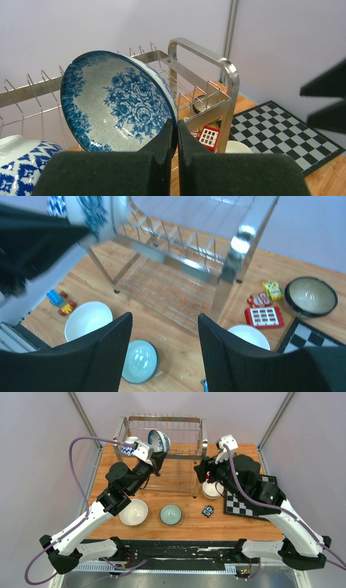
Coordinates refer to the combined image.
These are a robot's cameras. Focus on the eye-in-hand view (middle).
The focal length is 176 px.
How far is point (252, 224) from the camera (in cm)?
19.9
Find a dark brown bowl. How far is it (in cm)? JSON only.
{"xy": [311, 296], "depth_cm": 52.2}
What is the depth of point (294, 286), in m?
0.52
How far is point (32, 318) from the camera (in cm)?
66.6
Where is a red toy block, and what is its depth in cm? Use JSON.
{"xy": [264, 317], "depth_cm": 53.2}
